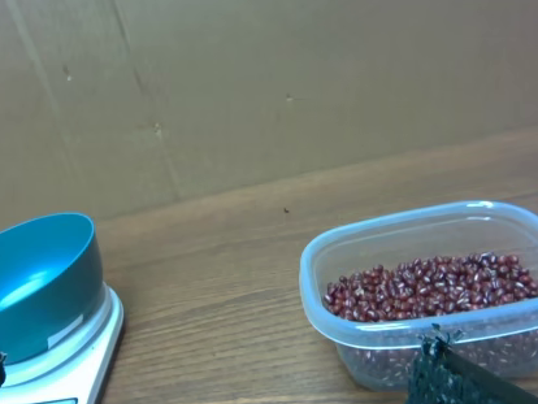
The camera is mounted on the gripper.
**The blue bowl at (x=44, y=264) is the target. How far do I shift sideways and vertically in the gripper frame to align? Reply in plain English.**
Go 180 millimetres left and 172 millimetres down.

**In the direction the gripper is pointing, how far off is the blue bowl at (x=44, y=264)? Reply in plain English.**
The blue bowl: 314 millimetres.

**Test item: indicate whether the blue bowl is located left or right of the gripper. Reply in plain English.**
Left, that's it.

